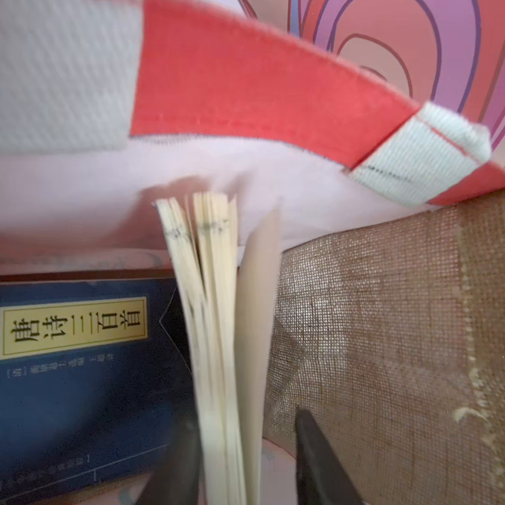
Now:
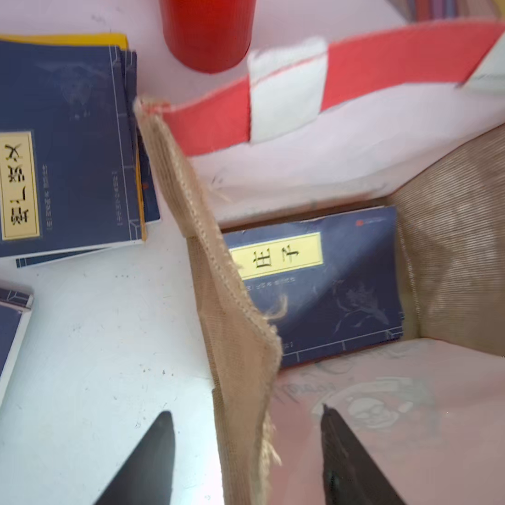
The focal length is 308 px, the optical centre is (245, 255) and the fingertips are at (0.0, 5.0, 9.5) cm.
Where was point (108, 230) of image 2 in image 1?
out of view
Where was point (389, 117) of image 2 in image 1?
[256, 182]
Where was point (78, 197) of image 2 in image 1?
out of view
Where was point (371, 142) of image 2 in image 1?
[230, 207]
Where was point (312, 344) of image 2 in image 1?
[114, 457]
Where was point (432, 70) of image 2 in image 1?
[321, 136]
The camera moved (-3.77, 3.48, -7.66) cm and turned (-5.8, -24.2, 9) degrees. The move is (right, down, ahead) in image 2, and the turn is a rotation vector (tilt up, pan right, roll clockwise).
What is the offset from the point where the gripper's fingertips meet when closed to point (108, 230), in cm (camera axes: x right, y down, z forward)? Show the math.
Same point in image 1: out of view, so can't triangulate
Depth ~ 28.6 cm
Right of the camera = (x - centre x) * depth / focal length = (108 - 245) * 28.6 / 308 = -12.7 cm
Down from the camera = (y - centre y) * depth / focal length = (230 - 255) * 28.6 / 308 = -2.3 cm
Offset = (right, down, depth) - fingertips = (-12.7, -2.3, 28.6) - (0.0, 5.0, 9.5) = (-12.7, -7.3, 19.1) cm
Between the fingers? no
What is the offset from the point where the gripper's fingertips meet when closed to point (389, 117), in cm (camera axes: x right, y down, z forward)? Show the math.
Same point in image 1: (256, 182)
Lens distortion: small, but non-square pixels can throw off triangulation
Depth ~ 18.1 cm
Right of the camera ~ 8.5 cm
Down from the camera ~ -7.6 cm
Offset = (right, down, depth) - fingertips = (8.5, -7.6, 18.1) - (0.0, 5.0, 9.5) = (8.5, -12.6, 8.6) cm
Between the fingers? no
